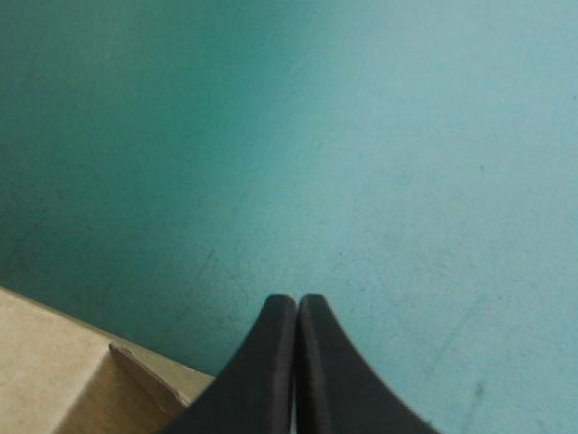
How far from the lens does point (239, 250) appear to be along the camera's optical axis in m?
0.370

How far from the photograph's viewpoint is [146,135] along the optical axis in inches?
15.42

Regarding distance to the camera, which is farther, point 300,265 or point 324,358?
point 300,265

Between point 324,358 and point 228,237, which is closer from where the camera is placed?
point 324,358

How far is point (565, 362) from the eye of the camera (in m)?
0.342

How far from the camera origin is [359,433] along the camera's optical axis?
0.230ft

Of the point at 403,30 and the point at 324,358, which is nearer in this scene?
the point at 324,358

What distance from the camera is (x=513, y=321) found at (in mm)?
349

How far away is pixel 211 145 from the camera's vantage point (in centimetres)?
38.7

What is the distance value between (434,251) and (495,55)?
0.154 metres

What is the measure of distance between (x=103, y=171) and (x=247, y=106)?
0.376 feet

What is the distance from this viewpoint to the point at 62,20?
0.416 m

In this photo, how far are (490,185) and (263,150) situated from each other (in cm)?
16.0

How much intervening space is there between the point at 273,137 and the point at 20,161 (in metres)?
0.186

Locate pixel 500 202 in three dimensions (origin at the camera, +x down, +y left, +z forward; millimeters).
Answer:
(-10, -144, 366)

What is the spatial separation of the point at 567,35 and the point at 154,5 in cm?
31.2

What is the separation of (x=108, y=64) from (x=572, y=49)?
344 millimetres

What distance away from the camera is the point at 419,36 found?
0.396 meters

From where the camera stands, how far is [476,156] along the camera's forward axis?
0.374m

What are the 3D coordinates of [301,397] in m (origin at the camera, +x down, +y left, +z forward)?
(0.031, -0.002, 0.095)

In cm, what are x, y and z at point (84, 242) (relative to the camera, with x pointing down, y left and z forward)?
(1.8, 14.2, 37.7)
